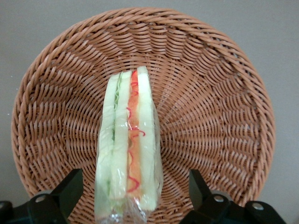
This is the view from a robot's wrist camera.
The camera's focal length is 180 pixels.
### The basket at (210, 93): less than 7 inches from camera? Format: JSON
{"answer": false}

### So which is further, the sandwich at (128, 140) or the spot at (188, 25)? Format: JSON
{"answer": "spot at (188, 25)"}

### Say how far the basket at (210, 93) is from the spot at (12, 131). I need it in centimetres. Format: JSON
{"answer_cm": 23.8}

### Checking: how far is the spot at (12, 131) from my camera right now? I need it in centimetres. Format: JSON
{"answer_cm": 20.1}

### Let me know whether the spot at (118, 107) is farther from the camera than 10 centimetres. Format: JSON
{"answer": true}

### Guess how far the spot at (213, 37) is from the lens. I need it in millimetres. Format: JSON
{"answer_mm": 180}

